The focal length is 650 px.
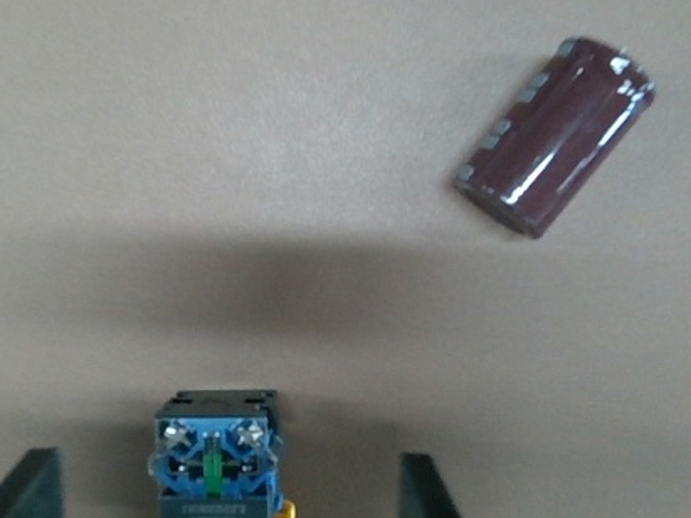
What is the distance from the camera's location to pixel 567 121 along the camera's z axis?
7.13 inches

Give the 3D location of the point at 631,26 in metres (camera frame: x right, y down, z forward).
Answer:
(0.086, -0.071, 0.204)

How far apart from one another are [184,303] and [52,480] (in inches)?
2.96

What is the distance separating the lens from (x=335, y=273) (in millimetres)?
208

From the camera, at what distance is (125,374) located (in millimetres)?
209

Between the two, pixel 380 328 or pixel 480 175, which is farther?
pixel 380 328

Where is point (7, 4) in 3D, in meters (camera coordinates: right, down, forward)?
(-0.109, -0.082, 0.197)

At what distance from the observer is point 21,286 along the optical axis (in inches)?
8.06

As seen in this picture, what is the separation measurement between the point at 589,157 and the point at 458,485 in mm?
109

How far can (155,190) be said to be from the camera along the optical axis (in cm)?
20.3

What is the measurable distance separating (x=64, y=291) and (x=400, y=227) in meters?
0.111

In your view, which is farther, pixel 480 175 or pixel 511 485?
pixel 511 485

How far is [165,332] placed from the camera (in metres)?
0.208

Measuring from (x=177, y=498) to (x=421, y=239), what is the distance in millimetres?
106

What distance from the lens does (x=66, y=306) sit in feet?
0.675

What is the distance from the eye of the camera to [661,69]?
205mm

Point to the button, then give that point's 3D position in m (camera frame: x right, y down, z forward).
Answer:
(216, 480), at (-0.037, 0.063, 0.184)

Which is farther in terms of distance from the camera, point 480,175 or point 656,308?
point 656,308
